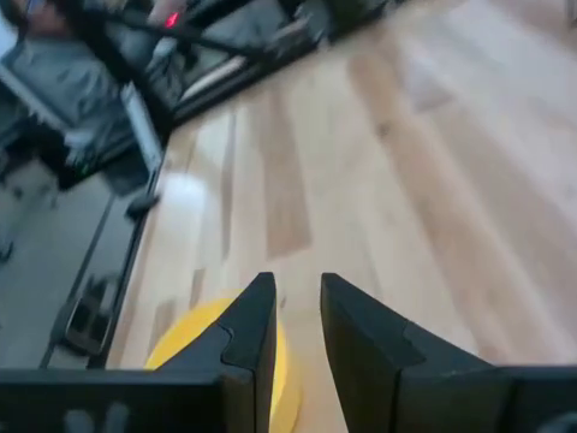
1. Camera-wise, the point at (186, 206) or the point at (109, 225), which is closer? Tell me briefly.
the point at (186, 206)
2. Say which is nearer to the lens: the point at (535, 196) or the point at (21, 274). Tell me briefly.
The point at (535, 196).
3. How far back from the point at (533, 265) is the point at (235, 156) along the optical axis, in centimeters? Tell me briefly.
Around 27.4 centimeters deeper.
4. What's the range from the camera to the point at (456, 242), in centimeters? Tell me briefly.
I'd estimate 28.8 centimeters.
